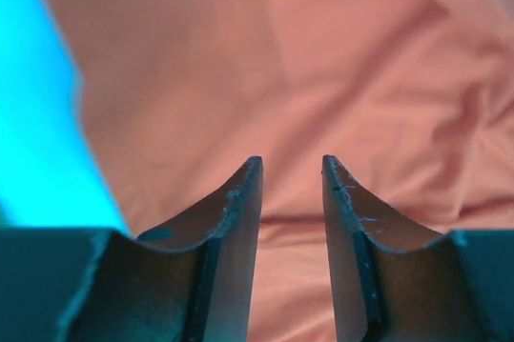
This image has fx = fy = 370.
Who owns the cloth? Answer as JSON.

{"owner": null, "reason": "The photo can't show who owns the cloth."}

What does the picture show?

Two dark gripper fingers are over a wrinkled, orange-pink cloth, with a bright blue area at the left.

